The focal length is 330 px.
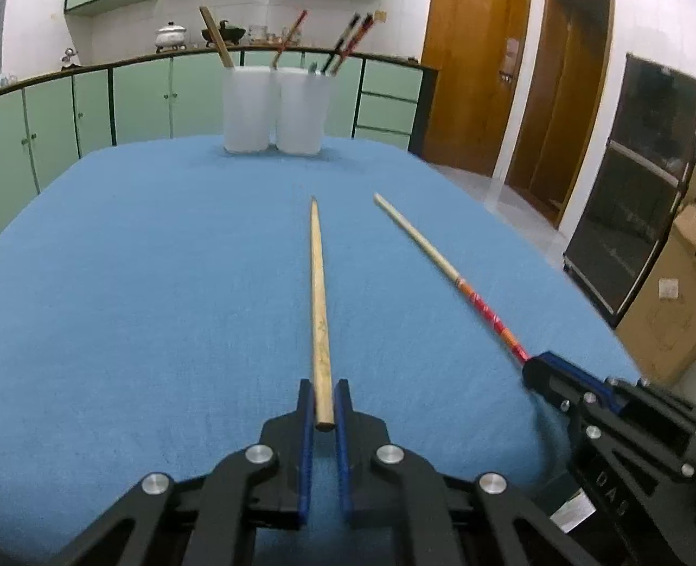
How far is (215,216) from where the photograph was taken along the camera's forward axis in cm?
25.4

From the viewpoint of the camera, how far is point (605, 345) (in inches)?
8.04

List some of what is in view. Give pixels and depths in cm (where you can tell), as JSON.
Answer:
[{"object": "cardboard box", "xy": [685, 291]}, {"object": "blue tablecloth", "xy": [132, 291], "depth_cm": 16.8}, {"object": "plain wooden chopstick", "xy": [319, 302], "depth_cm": 16.9}]

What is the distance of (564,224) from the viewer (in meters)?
1.946

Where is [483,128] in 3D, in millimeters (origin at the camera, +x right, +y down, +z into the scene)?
(1187, -1357, 2513)

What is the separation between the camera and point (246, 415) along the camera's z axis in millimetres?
122

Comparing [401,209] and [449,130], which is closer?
[401,209]

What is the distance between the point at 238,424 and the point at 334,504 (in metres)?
0.049

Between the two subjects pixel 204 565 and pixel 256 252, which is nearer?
pixel 204 565

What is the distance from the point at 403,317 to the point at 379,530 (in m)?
0.118

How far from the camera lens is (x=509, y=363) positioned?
172 millimetres

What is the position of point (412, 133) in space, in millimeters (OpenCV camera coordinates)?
(434, -988, 2014)

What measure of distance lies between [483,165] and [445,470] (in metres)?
3.095

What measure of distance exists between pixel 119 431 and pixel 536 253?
0.369 m

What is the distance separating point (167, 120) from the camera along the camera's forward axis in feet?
5.784

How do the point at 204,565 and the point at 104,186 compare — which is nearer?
the point at 204,565

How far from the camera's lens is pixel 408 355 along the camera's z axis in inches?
6.50

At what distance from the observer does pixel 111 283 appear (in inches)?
6.75
